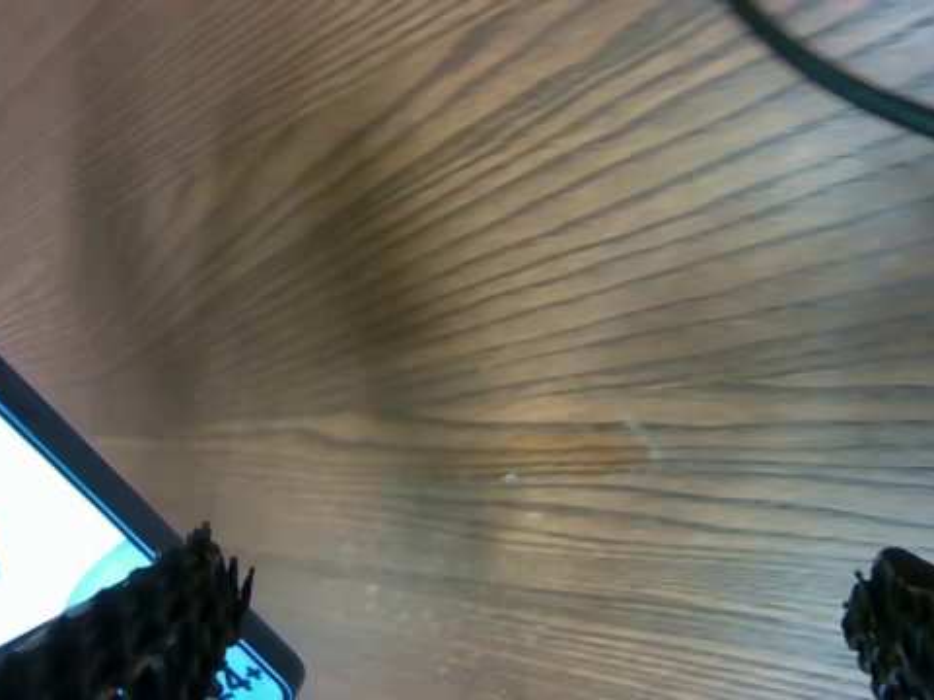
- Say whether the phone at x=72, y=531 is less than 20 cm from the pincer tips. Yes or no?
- yes
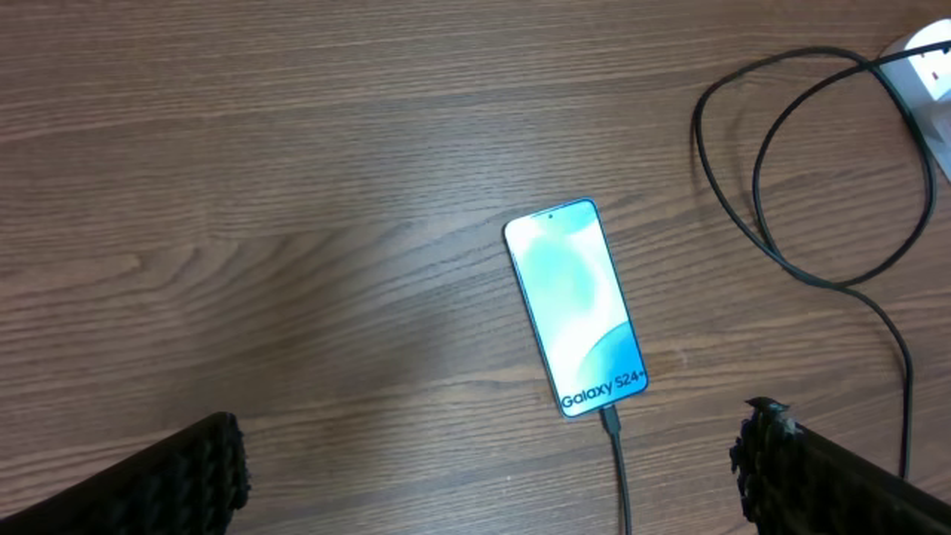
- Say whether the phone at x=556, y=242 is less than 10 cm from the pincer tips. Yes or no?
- no
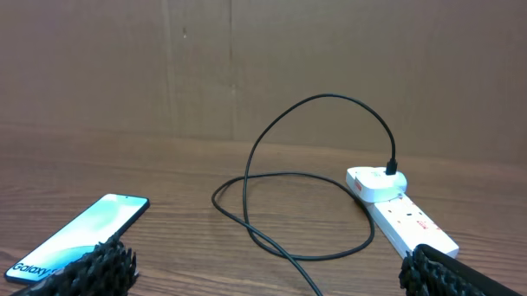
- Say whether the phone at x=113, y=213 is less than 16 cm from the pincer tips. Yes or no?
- no
